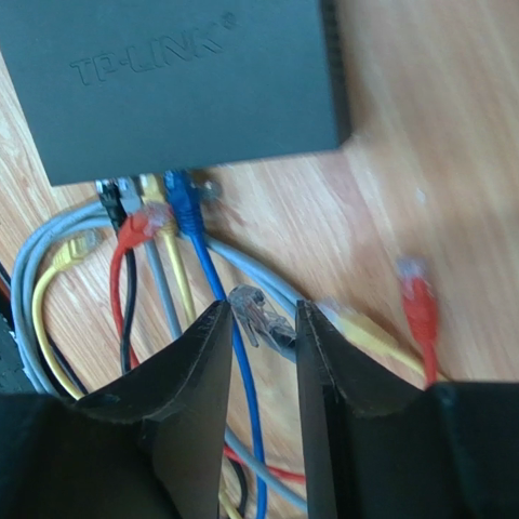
1. Robot self-check: advance 17 cm in gripper direction; still short of the black box at column 164, row 85?
no
2. Figure out whether the black box at column 164, row 85 lies left or right of the hand.
I'm going with left.
